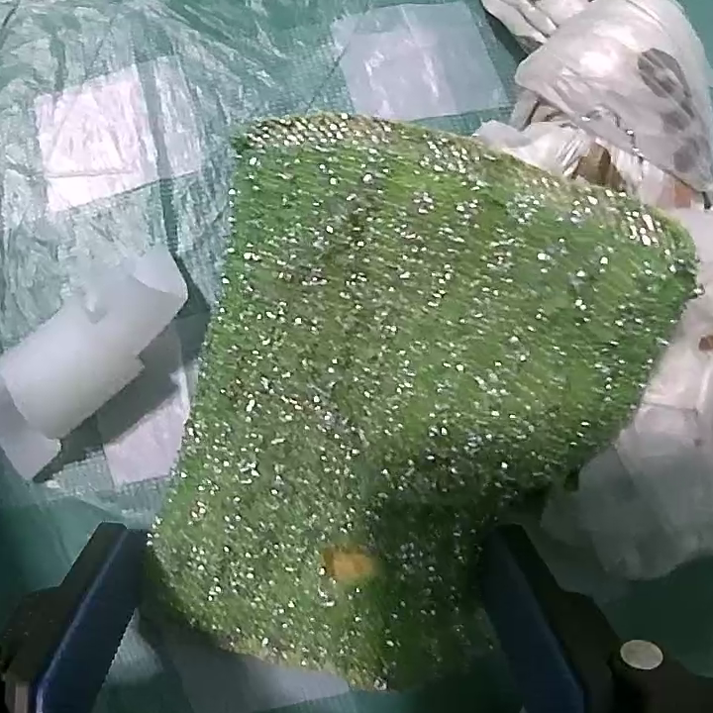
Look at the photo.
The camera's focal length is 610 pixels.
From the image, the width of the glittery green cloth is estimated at 6.8cm.
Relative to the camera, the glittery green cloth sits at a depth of 9.2cm.
